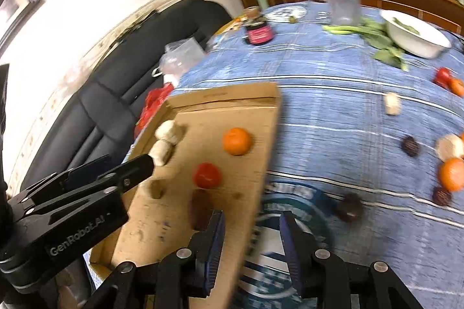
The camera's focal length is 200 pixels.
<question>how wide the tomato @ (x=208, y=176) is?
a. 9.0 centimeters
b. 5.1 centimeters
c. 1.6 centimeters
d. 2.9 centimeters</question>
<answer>d</answer>
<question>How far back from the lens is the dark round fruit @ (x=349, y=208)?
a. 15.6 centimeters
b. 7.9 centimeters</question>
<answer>a</answer>
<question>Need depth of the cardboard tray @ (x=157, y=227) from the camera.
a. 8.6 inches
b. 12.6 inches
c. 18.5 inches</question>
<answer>a</answer>
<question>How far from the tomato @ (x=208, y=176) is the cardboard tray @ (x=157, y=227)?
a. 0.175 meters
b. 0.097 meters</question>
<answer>b</answer>
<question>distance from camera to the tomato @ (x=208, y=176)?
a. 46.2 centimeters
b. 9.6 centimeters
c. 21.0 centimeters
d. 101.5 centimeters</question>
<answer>c</answer>
